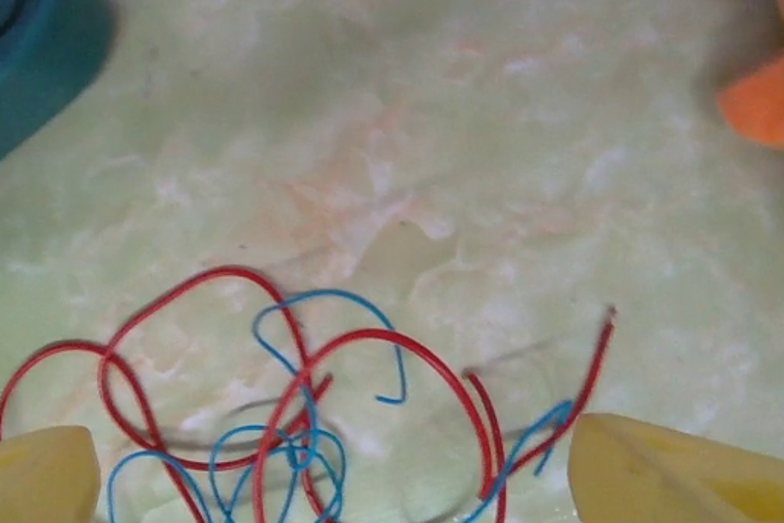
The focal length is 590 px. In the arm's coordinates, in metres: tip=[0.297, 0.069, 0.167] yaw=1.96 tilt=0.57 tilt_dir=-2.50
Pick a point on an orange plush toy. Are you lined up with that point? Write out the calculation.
Orange plush toy: pixel (761, 107)
Going straight down, the gripper lands at: (390, 349)
Offset right in the image ≈ 0.139 m
Offset up in the image ≈ 0.088 m
Image right, in the arm's axes = (cos(yaw), sin(yaw)) = (cos(1.96), sin(1.96)) = (-0.379, 0.925)
Image up, in the arm's axes = (-sin(yaw), cos(yaw)) = (-0.925, -0.379)
Move = offset right * image right + offset up * image up = 0.139 * (-0.379, 0.925) + 0.088 * (-0.925, -0.379) = (-0.134, 0.095) m
New position = tip + move = (0.297, 0.069) + (-0.134, 0.095) = (0.163, 0.164) m
Distance to move = sqrt((-0.134)^2 + 0.095^2) = 0.164 m
Lined up (within 0.02 m)? 0.164 >= 0.02, so no
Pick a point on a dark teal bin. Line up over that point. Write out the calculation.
Dark teal bin: pixel (52, 50)
Going straight down, the gripper lands at: (390, 349)
Offset right in the image ≈ -0.120 m
Offset up in the image ≈ 0.117 m
Image right, in the arm's axes = (cos(yaw), sin(yaw)) = (cos(1.96), sin(1.96)) = (-0.379, 0.925)
Image up, in the arm's axes = (-sin(yaw), cos(yaw)) = (-0.925, -0.379)
Move = offset right * image right + offset up * image up = -0.120 * (-0.379, 0.925) + 0.117 * (-0.925, -0.379) = (-0.063, -0.155) m
New position = tip + move = (0.297, 0.069) + (-0.063, -0.155) = (0.234, -0.086) m
Distance to move = sqrt((-0.063)^2 + (-0.155)^2) = 0.167 m
Lined up before moving (within 0.02 m)? 0.167 >= 0.02, so no
